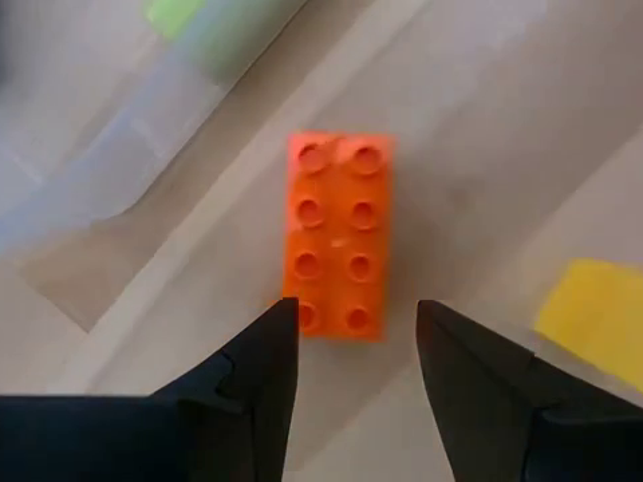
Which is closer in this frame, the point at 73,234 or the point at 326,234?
the point at 326,234

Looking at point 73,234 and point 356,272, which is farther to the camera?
point 73,234

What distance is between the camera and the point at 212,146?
0.494ft

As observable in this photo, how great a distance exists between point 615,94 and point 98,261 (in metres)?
0.188

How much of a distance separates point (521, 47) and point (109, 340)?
0.583 ft

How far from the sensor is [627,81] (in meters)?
0.145

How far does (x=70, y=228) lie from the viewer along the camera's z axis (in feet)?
0.506

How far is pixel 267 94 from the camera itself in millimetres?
148

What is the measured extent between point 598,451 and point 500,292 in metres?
0.112

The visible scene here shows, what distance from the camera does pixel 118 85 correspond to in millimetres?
148

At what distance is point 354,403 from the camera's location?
0.159 meters

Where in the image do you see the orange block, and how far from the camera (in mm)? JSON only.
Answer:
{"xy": [336, 236], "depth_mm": 132}

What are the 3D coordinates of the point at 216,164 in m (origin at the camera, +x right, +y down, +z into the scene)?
(-0.037, -0.027, 0.151)

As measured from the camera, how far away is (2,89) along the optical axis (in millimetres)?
149

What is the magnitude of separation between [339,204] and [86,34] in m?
0.107

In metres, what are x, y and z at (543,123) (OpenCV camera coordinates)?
(0.074, -0.039, 0.147)

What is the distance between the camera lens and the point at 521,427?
0.061 m
